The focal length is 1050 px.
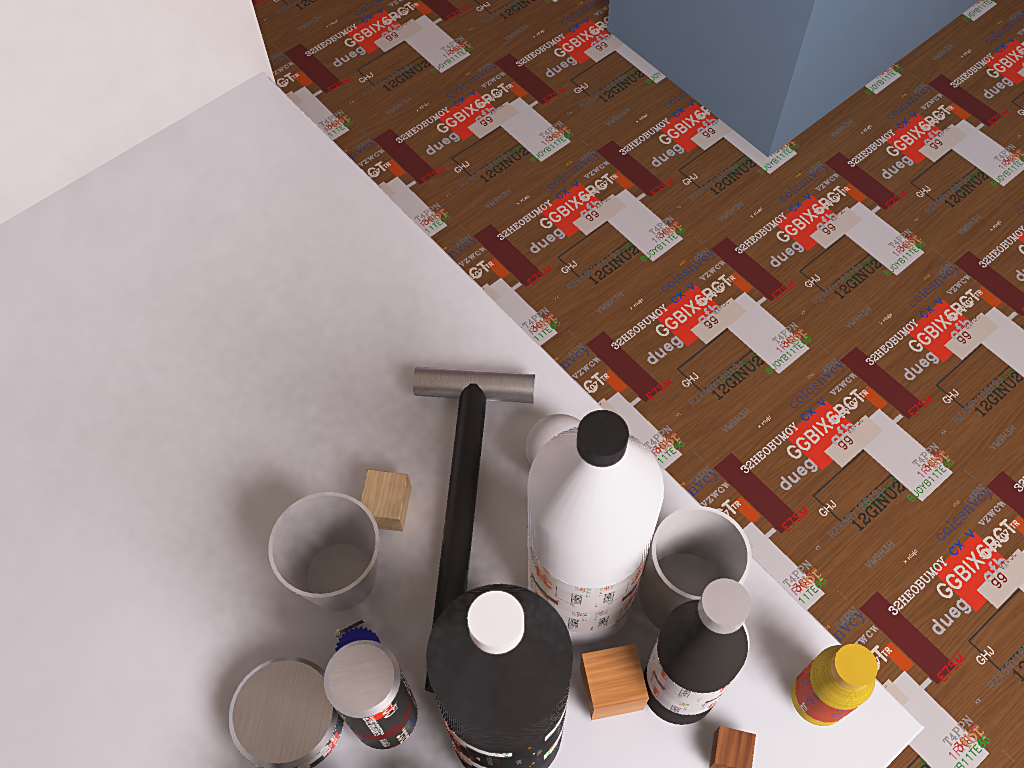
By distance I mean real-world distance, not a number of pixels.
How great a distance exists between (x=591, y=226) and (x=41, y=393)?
1202 millimetres

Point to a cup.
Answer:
(326,550)

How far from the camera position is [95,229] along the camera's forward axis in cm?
107.2

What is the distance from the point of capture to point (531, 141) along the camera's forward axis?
2.08 m

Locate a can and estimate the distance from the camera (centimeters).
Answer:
(284, 715), 80.5 centimeters

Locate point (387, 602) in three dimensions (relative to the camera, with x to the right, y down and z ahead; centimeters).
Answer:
(-10.5, 18.4, 88.2)

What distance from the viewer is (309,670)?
0.82 meters

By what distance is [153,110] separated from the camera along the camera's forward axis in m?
1.11

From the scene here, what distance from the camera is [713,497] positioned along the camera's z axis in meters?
1.72

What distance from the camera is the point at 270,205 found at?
42.67 inches

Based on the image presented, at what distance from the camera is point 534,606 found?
61.6 cm

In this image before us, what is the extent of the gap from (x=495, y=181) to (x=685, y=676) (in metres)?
1.46

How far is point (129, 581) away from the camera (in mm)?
894

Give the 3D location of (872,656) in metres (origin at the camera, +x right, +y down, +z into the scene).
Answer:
(0.257, 0.194, 0.749)

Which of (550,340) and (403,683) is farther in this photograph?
(550,340)

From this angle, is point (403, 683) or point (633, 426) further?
point (633, 426)

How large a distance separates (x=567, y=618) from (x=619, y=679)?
0.06m

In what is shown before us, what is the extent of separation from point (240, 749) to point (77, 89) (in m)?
0.65

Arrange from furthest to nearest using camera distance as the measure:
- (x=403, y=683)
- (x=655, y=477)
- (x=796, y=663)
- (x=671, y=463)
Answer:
1. (x=671, y=463)
2. (x=796, y=663)
3. (x=403, y=683)
4. (x=655, y=477)
